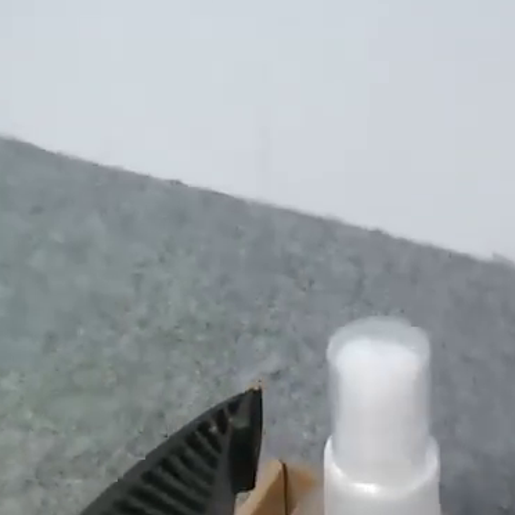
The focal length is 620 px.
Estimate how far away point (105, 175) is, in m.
0.380
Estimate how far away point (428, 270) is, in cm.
34.6
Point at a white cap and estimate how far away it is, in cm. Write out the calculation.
Location: (382, 452)
Edges: (328, 440), (434, 440)
Apparent span = 434 - 328 = 106 px
Physical span: about 2.1 cm
Depth = focal length * physical span / apparent span = 620 * 2.1 / 106 = 12.3 cm
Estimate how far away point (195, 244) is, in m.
0.344
